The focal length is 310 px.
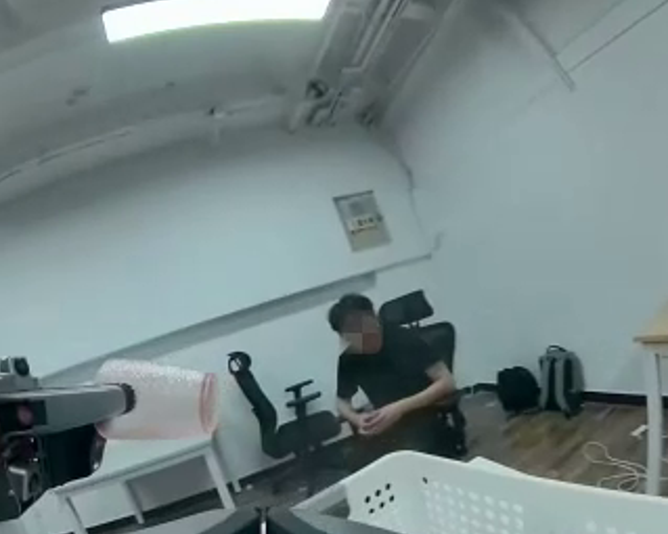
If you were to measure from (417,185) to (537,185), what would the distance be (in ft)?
4.052

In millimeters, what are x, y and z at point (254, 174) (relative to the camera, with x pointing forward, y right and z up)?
(2875, -690, 854)

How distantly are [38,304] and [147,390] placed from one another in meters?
2.842

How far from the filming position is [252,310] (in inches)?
101.90

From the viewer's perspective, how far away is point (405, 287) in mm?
3133

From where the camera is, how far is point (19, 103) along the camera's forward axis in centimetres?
157.2

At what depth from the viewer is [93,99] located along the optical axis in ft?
6.473

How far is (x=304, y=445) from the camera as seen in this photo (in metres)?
1.971

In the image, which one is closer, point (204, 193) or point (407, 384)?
point (407, 384)

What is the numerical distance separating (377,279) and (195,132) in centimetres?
212.2

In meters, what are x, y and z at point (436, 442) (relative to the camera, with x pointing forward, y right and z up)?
(1.299, 0.500, -0.765)

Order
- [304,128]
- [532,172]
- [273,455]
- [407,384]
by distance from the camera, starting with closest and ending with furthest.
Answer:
[407,384] < [273,455] < [532,172] < [304,128]

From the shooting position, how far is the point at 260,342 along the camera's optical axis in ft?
8.346

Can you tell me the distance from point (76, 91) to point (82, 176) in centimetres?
80.8

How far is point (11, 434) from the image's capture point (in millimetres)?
139

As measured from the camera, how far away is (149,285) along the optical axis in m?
2.314

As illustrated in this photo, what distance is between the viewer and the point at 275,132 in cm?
306.8

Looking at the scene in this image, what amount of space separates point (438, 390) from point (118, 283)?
2.427 meters

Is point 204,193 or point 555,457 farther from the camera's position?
point 204,193

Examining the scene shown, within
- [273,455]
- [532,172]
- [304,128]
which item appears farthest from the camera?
[304,128]

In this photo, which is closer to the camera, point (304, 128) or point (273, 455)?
point (273, 455)

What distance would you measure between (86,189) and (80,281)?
841 millimetres

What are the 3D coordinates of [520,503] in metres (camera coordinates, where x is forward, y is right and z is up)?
(0.204, 0.165, -0.179)
